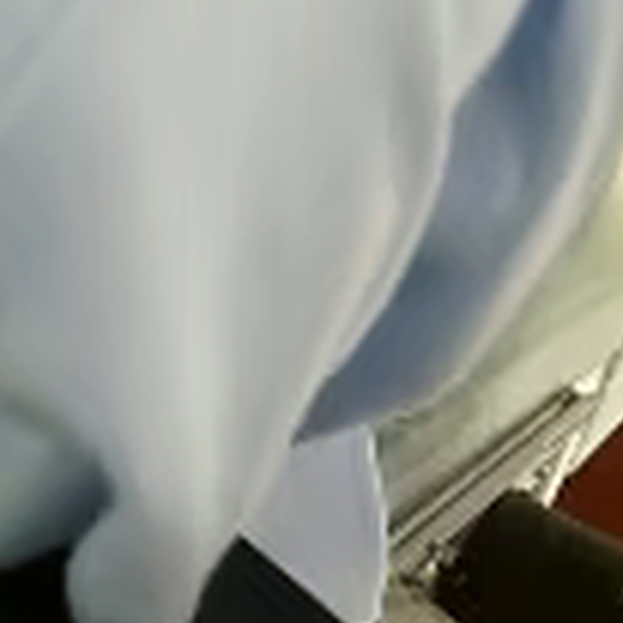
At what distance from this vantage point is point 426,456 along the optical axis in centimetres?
58.9

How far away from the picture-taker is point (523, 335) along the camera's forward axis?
642 mm

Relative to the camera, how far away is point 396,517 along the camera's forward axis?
59.3 cm

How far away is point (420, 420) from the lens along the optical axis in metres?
0.560

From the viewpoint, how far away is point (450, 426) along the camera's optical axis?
60.1 cm

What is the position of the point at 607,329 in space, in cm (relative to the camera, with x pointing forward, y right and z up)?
(80.7, 15.9, -1.0)

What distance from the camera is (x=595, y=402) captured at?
845mm

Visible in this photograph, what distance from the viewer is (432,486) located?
0.623 metres

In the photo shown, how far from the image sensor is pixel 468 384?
59.7 cm

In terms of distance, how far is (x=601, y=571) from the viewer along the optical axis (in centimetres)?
61.8
